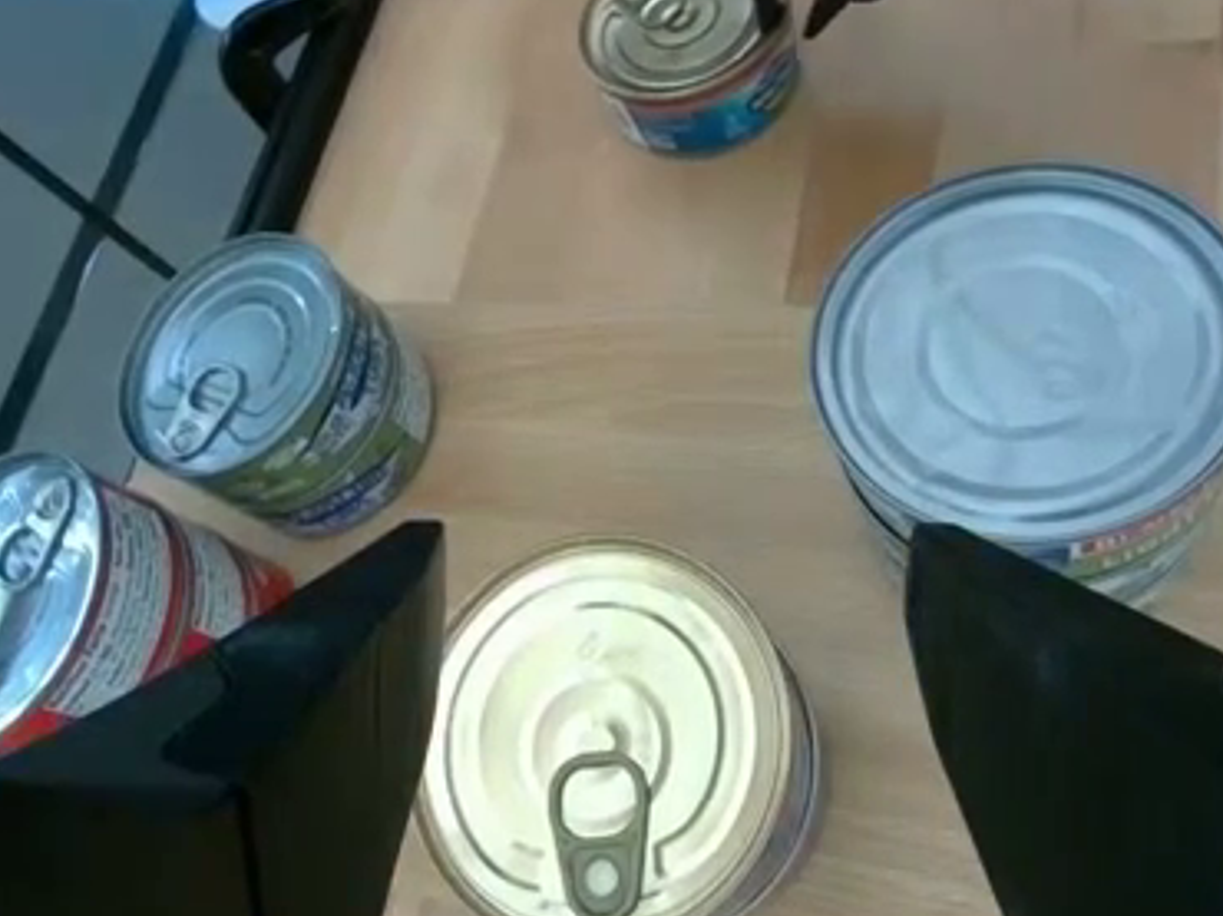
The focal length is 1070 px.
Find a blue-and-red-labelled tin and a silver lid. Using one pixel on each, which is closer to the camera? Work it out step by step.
Blue-and-red-labelled tin: pixel (695, 71), depth: about 40.4 cm
Silver lid: pixel (1039, 355), depth: about 21.8 cm
Comparison: 21.8 < 40.4
Answer: silver lid
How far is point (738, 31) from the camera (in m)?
0.40
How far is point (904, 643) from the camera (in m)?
0.29
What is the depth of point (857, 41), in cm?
43.8
